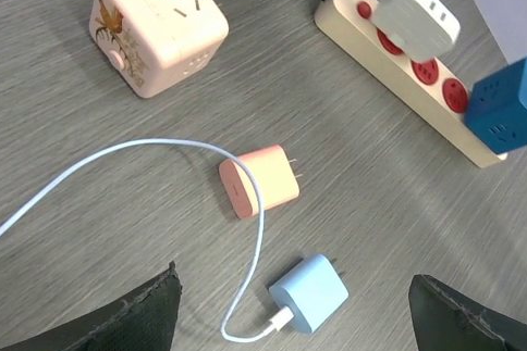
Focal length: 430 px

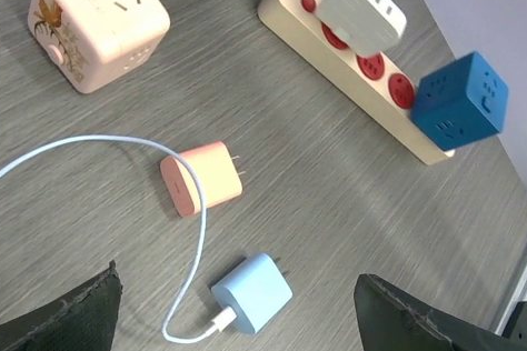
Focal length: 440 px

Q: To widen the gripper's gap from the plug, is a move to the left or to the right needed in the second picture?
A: right
